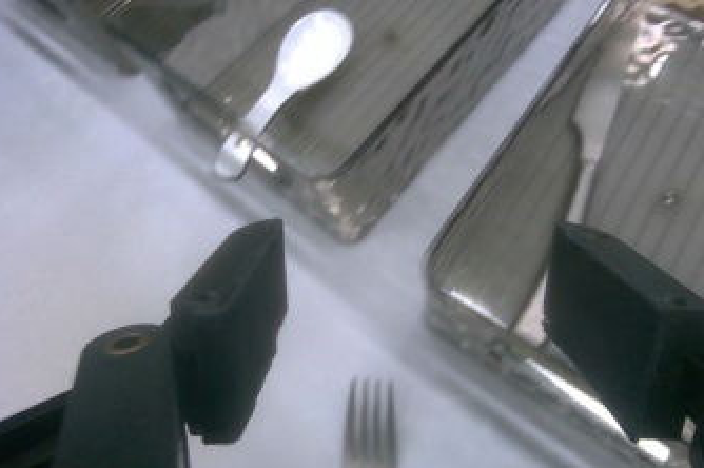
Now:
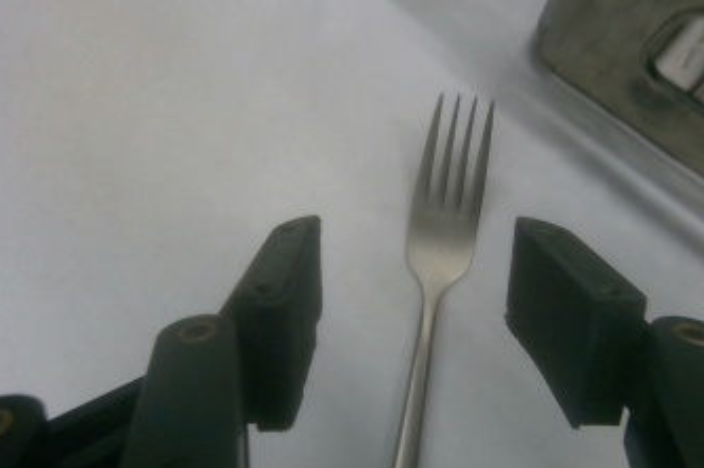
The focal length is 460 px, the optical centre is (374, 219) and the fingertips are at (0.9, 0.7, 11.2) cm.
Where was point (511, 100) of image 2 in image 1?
[414, 358]
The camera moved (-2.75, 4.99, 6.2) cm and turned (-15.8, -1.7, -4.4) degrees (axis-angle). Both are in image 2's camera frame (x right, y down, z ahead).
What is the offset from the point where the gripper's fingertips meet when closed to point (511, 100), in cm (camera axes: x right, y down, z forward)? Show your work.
In image 1: (414, 358)
Lens distortion: small
With the camera's turn undone = (414, 358) rotated by (15.8, 1.7, 4.4) degrees = (420, 230)
Parallax in y = 230 - 100 = 130 px
Pixels from centre = 230 - 219 = 11 px
Depth = (focal length · move down - pixels from centre · move ahead) / parallax = (460 · 4.99 - 11 · 6.2) / 130 = (2295.4 - 68.2) / 130 = 2227.2 / 130 = 17.1 cm
Right of the camera = (x - centre x) · depth / focal length = (511 - 374) · 17.1 / 460 = 5.1 cm
Down from the camera = (y - centre y) · depth / focal length = (100 - 219) · 17.1 / 460 = -4.4 cm
From the fingertips = (right, down, depth) - fingertips = (5.1, -4.4, 17.1) - (0.9, 0.7, 11.2) = (4.2, -5.1, 5.9) cm
Between the fingers? no
